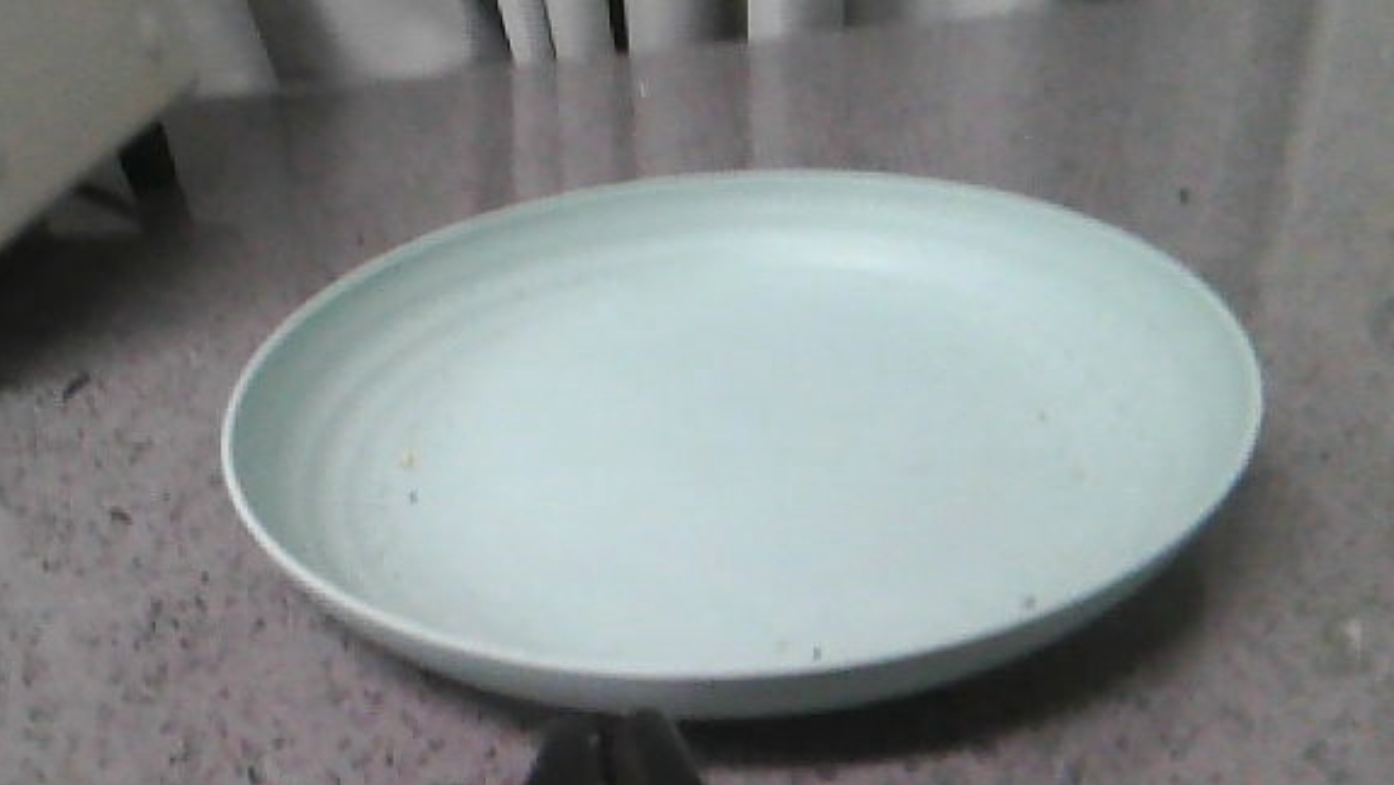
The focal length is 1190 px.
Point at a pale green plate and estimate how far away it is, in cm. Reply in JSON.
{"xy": [739, 443], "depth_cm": 25.9}
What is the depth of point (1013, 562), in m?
0.217
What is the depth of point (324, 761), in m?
0.195
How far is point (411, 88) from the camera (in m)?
0.541
